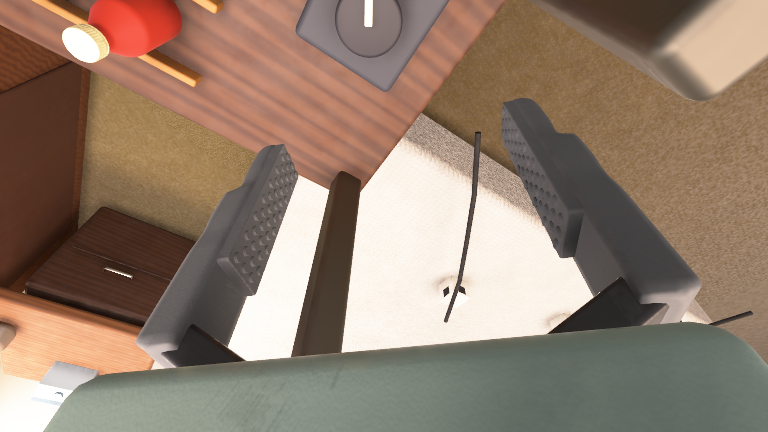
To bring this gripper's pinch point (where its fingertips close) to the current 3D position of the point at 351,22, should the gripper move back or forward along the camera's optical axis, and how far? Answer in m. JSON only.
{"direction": "forward", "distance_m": 0.223}

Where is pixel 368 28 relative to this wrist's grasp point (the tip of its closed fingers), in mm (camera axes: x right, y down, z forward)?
(-19, -166, 226)

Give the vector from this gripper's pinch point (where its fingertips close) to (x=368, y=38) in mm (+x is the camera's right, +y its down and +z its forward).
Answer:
(-19, -159, 232)

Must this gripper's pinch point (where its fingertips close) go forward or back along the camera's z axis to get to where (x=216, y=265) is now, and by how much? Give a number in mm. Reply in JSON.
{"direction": "back", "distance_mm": 44}

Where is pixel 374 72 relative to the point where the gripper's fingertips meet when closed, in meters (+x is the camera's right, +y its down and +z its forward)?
(-0.015, -0.146, 0.287)

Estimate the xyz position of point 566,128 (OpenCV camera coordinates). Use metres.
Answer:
(0.703, -0.337, 1.331)

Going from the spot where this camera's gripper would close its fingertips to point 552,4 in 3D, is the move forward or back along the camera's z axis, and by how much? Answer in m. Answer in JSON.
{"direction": "forward", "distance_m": 0.071}

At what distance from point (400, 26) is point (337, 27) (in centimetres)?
6.5

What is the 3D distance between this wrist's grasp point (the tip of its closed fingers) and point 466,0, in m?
0.33

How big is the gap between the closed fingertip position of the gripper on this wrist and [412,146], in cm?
92.3

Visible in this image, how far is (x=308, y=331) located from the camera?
1.056 feet

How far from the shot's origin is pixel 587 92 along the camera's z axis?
1.24 meters

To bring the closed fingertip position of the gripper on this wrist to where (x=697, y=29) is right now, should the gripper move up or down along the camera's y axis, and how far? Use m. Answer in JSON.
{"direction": "up", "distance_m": 0.034}

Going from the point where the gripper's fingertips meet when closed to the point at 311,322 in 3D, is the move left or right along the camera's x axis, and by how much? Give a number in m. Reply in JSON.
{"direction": "left", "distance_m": 0.072}

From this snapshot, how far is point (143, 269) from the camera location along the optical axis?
1.51m

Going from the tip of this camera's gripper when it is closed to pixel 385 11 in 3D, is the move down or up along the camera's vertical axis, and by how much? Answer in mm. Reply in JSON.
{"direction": "up", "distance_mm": 177}

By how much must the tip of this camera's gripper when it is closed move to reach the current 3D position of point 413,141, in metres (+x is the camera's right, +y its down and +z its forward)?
(0.086, -0.197, 0.913)

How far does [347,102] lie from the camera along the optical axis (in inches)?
17.86

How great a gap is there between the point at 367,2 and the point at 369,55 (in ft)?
0.17

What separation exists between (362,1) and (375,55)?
0.05 metres
